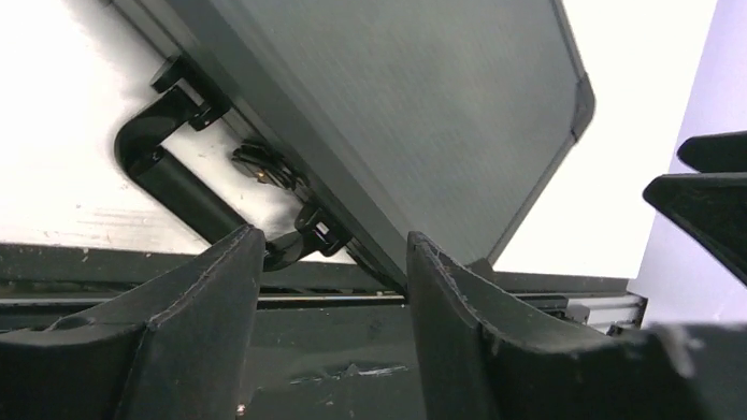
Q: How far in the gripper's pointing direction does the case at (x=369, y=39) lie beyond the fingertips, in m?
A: 0.113 metres
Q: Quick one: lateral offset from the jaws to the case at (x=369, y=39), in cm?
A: 1.4 centimetres to the right
